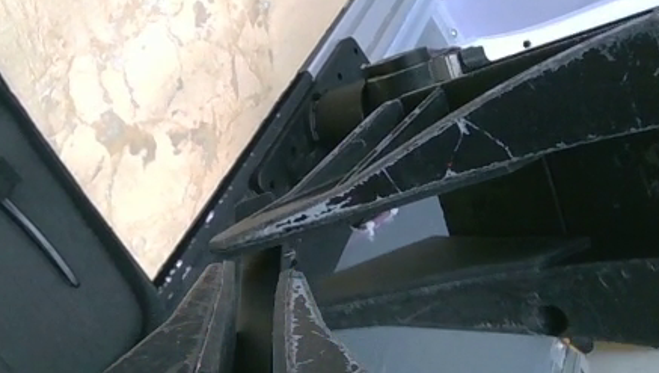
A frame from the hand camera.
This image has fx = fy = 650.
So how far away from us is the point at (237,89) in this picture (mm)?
About 503 mm from the camera.
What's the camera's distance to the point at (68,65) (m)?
0.392 m.
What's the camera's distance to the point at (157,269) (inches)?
Maybe 16.6 in.
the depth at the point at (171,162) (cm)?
It's roughly 44.2 cm from the lens.
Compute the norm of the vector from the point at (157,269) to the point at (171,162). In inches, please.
Straight line: 2.9 in.
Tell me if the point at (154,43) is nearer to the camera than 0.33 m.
no
